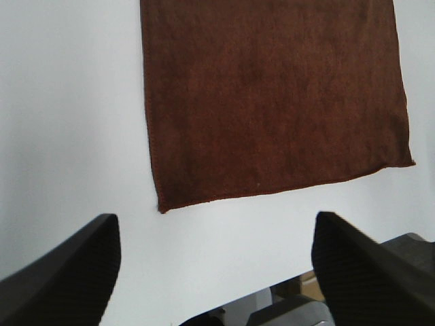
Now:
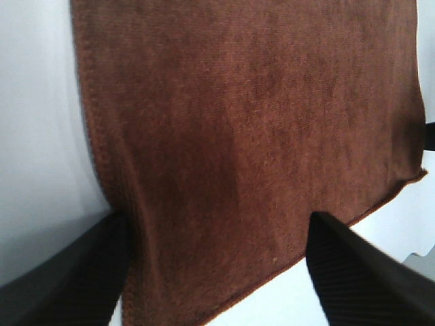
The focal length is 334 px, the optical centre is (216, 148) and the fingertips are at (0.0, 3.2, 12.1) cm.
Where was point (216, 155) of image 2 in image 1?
[215, 112]
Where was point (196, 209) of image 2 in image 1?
[202, 138]
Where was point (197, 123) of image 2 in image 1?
[203, 93]
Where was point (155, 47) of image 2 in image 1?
[181, 54]
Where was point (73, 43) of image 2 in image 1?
[142, 51]
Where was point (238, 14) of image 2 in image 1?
[229, 39]
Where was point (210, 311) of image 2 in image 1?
[210, 196]
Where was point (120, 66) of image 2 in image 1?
[163, 62]
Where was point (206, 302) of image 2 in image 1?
[208, 191]
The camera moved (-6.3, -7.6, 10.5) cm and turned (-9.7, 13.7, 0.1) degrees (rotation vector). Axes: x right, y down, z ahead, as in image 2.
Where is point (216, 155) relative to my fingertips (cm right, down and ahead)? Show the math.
In image 1: (215, 112)
Lens distortion: small
Without the rotation = (215, 112) rotated by (9.7, -13.7, -0.1) degrees = (132, 51)
Shift in y = 51 - 155 = -104 px
Pixels from centre = 51 - 148 = -97 px
Depth = (focal length * move down - pixels from centre * move ahead) / shift = (334 * (-7.6) - (-97) * 10.5) / (-104) = (-2538.4 - (-1018.5)) / (-104) = -1519.9 / (-104) = 14.6 cm
Right of the camera = (x - centre x) * depth / focal length = (216 - 216) * 14.6 / 334 = 0.0 cm
Down from the camera = (y - centre y) * depth / focal length = (155 - 148) * 14.6 / 334 = 0.3 cm
Offset = (right, down, depth) - fingertips = (0.0, 0.3, 14.6) - (0.0, 3.2, 12.1) = (0.0, -2.9, 2.5) cm
Would the fingertips close on that exact spot? no
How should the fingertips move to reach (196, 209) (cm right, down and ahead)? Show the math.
In image 1: (202, 138)
Lens distortion: small
Without the rotation = (202, 138) rotated by (9.7, -13.7, -0.1) degrees = (118, 79)
Shift in y = 79 - 209 = -130 px
Pixels from centre = 79 - 148 = -69 px
Depth = (focal length * move down - pixels from centre * move ahead) / shift = (334 * (-7.6) - (-69) * 10.5) / (-130) = (-2538.4 - (-724.5)) / (-130) = -1813.9 / (-130) = 14.0 cm
Right of the camera = (x - centre x) * depth / focal length = (196 - 216) * 14.0 / 334 = -0.8 cm
Down from the camera = (y - centre y) * depth / focal length = (209 - 148) * 14.0 / 334 = 2.6 cm
Offset = (right, down, depth) - fingertips = (-0.8, 2.6, 14.0) - (0.0, 3.2, 12.1) = (-0.8, -0.6, 1.9) cm
Would the fingertips close on that exact spot? no
